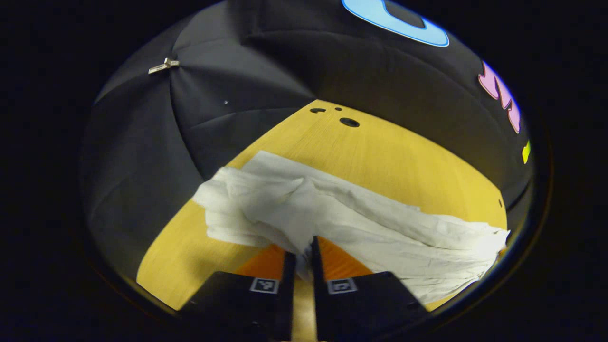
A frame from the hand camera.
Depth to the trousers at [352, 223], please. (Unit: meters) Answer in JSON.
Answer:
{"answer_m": 0.148}
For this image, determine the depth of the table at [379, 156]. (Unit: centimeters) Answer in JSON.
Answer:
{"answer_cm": 27.4}
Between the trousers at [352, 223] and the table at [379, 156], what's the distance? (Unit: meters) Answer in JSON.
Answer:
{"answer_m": 0.189}
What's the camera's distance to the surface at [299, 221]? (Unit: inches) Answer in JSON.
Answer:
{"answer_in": 5.3}
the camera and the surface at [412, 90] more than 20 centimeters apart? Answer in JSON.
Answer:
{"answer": true}
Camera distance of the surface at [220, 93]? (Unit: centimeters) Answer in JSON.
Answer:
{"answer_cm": 35.5}
